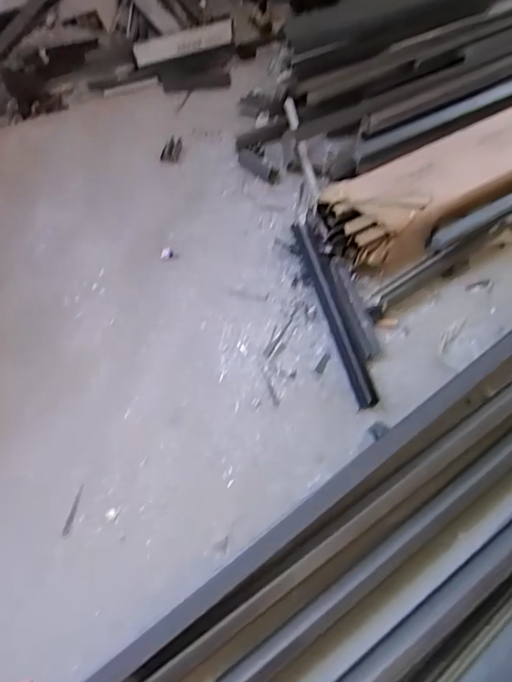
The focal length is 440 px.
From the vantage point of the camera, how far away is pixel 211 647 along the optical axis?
0.507 meters

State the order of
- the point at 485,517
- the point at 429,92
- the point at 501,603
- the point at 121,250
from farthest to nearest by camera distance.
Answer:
the point at 429,92 → the point at 121,250 → the point at 485,517 → the point at 501,603

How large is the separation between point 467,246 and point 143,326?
0.560 meters

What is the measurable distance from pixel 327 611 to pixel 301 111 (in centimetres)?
88.0

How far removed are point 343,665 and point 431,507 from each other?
0.685 ft

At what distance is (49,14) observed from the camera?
1.052 meters

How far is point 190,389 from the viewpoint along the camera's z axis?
0.671 meters

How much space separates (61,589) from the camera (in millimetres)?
555

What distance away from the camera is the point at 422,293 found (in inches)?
28.68

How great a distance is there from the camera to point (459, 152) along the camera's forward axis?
2.605ft

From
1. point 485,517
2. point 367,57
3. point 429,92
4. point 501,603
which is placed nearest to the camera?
point 501,603

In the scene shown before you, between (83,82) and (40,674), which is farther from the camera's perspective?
(83,82)

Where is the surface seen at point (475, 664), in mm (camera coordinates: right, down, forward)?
(242, 358, 491)

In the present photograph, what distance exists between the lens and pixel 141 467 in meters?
0.621

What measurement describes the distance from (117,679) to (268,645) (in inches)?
6.60

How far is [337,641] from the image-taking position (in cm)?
49.9

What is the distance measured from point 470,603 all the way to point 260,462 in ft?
0.963

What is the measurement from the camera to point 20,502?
0.610 metres

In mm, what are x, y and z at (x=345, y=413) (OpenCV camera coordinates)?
(130, 105, 645)

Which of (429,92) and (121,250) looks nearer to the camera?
(121,250)

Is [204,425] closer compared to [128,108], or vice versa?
[204,425]

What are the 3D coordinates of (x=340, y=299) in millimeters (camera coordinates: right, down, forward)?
(139, -68, 730)

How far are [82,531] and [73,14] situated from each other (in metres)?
1.153
